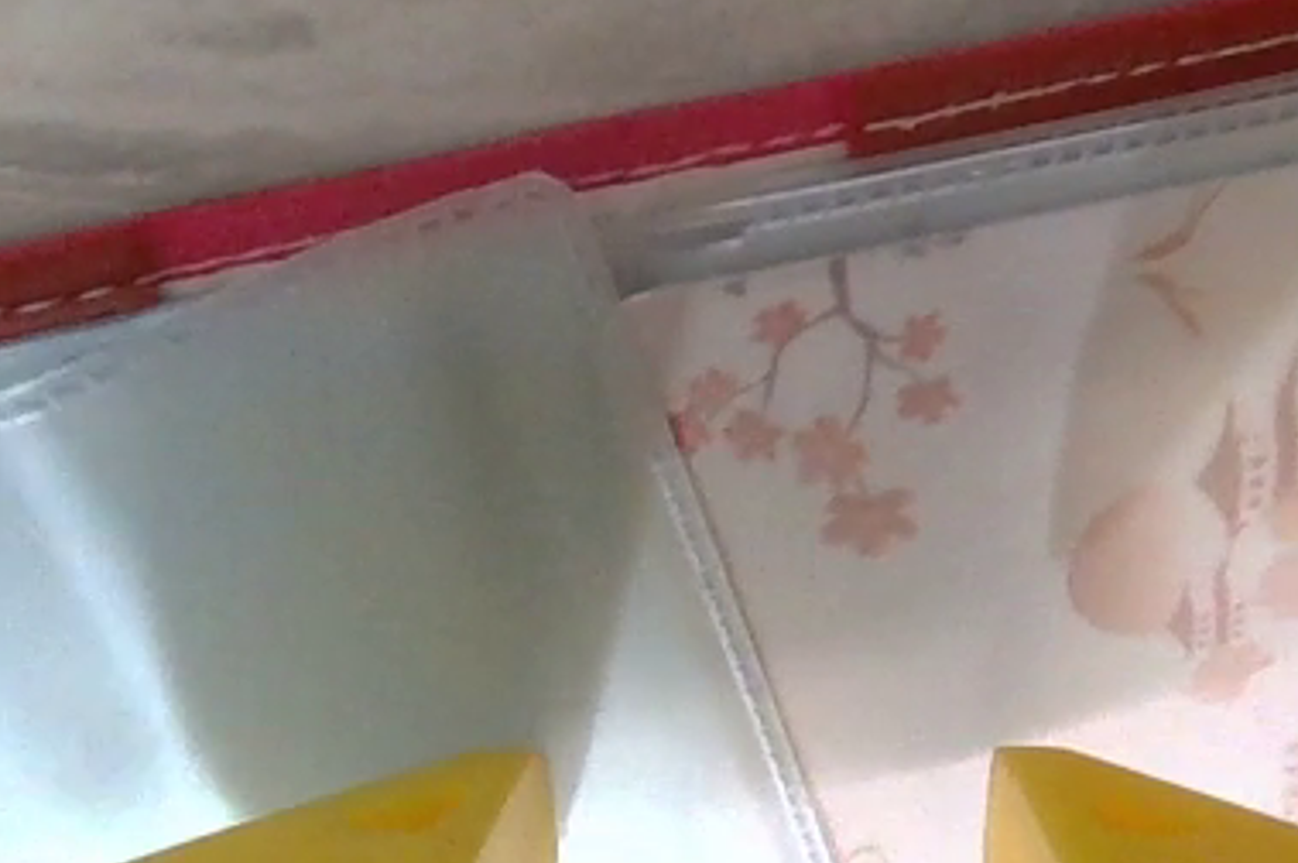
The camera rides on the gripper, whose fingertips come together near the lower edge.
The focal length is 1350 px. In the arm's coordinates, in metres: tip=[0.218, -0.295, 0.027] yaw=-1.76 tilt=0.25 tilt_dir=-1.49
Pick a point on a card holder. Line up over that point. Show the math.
Card holder: at (655, 494)
Spot straight below the gripper: (750, 771)
Offset right in the image ≈ -0.007 m
Offset up in the image ≈ 0.024 m
Image right, in the arm's axes = (cos(yaw), sin(yaw)) = (cos(-1.76), sin(-1.76)) = (-0.188, -0.982)
Image up, in the arm's axes = (-sin(yaw), cos(yaw)) = (0.982, -0.188)
Move = offset right × image right + offset up × image up = -0.007 × (-0.188, -0.982) + 0.024 × (0.982, -0.188) = (0.025, 0.002) m
Goal = tip + move = (0.218, -0.295) + (0.025, 0.002) = (0.243, -0.293) m
Distance to move = √(0.025² + 0.002²) = 0.025 m
Lined up before the move (within 0.02 m)? 0.025 ≥ 0.02, so no
